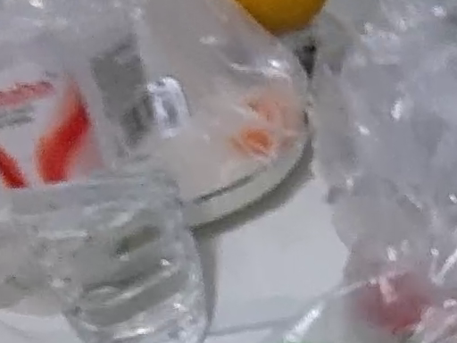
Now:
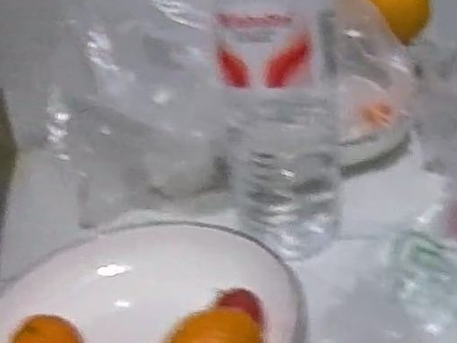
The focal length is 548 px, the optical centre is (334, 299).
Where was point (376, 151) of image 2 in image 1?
[255, 193]
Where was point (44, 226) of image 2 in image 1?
out of view
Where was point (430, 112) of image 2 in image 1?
[327, 125]
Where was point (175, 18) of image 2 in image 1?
out of view
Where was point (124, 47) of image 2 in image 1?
out of view
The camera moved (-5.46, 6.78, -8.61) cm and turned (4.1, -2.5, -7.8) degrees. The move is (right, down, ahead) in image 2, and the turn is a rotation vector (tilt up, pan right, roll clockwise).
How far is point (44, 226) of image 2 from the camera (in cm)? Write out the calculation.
In image 1: out of view, so can't triangulate
Depth by eye ~ 38.7 cm
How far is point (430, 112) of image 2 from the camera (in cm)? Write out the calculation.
In image 1: (327, 125)
Lens distortion: too large to triangulate
Depth by eye ~ 40.3 cm
